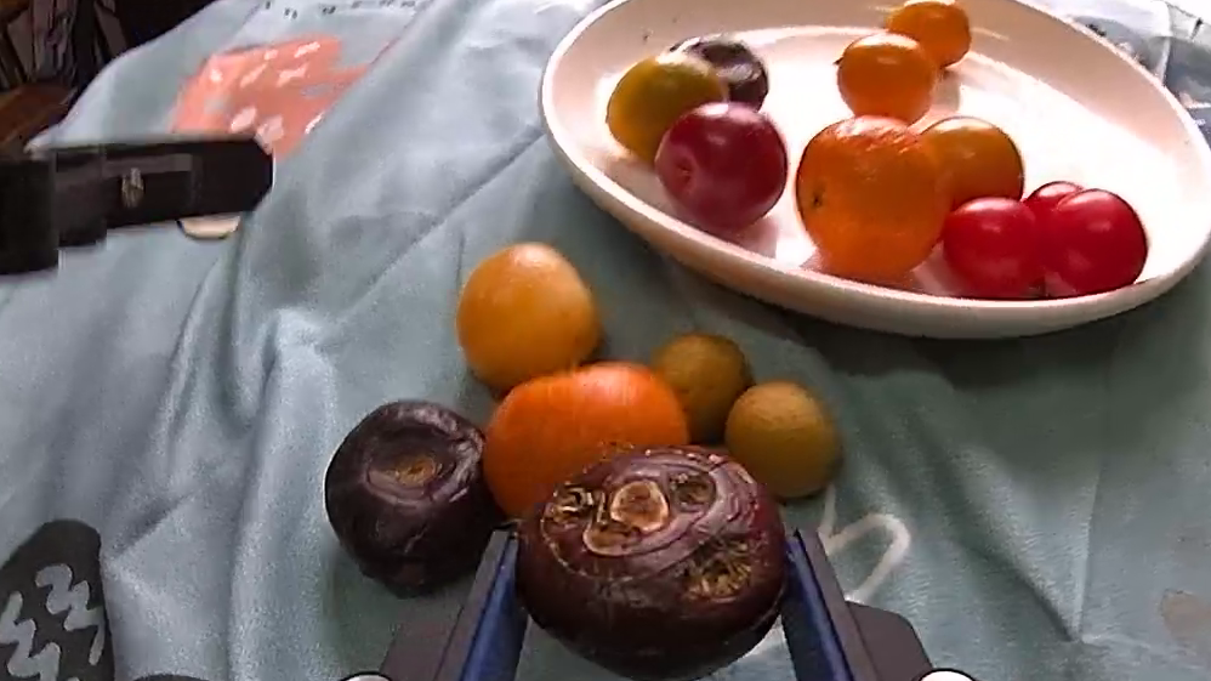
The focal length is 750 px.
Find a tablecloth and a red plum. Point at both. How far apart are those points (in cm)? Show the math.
Tablecloth: pixel (1093, 543), depth ≈ 14.9 cm
Red plum: pixel (720, 166), depth ≈ 21.1 cm
Offset across the image ≈ 12.9 cm
Depth offset = 21.1 - 14.9 = 6.2 cm
Distance = sqrt(offset across the image^2 + depth offset^2) = sqrt(12.9^2 + 6.2^2) = 14.3 cm
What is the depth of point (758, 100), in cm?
27.0
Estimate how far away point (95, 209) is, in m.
0.101
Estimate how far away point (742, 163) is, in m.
0.210
